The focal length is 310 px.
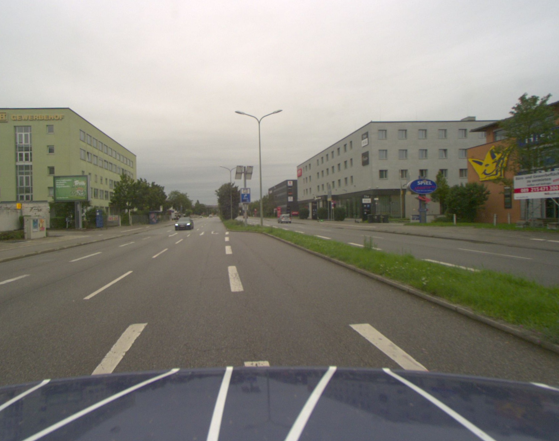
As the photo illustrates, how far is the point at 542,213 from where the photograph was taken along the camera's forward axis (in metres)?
29.3

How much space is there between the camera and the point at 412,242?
60.0 feet

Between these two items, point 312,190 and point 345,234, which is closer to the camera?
point 345,234

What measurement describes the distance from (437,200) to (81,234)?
49885 millimetres

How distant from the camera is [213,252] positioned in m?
13.2

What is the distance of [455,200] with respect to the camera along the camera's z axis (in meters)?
33.4

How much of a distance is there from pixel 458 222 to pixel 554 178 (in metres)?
13.9

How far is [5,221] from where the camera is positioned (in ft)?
92.4

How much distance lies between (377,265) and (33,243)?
801 inches

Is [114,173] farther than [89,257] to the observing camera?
Yes

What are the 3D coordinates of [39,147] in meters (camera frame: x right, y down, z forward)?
(-38.04, -11.52, 42.35)

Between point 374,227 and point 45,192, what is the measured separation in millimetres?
47512

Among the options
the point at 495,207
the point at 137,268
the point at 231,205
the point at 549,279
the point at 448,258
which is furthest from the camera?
the point at 231,205

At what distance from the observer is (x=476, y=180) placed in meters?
35.3

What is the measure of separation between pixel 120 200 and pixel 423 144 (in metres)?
48.5

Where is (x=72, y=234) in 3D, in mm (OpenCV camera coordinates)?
(-18816, 1283, 24911)

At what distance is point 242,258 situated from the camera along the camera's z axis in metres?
11.5

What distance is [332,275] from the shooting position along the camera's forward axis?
26.9 ft

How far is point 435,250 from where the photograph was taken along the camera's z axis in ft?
46.7

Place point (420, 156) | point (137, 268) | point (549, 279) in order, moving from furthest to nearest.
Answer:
point (420, 156) > point (137, 268) > point (549, 279)

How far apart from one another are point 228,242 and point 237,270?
846cm

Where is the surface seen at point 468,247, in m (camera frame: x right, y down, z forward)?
(8.55, 1.26, 15.96)

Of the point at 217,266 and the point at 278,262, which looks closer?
the point at 217,266
